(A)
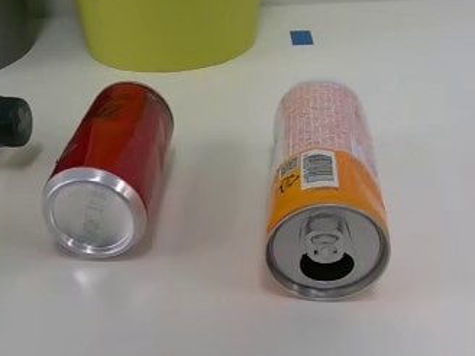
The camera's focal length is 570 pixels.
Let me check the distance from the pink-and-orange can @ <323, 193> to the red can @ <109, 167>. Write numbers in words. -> four inches
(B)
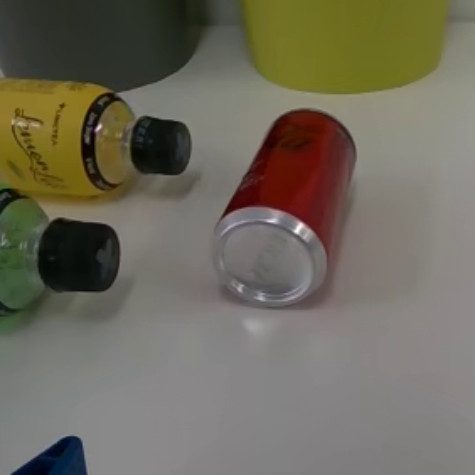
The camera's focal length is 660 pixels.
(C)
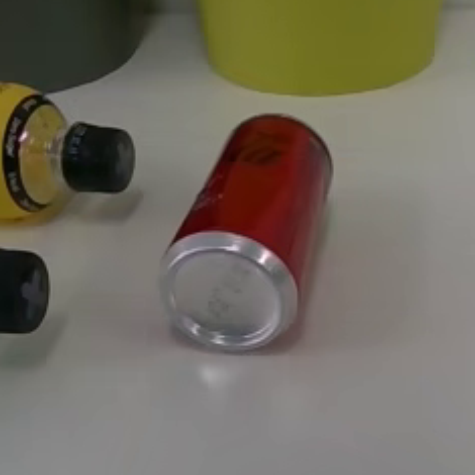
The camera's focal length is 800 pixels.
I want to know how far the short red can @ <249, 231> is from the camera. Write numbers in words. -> eleven inches
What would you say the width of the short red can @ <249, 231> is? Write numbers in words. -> two inches
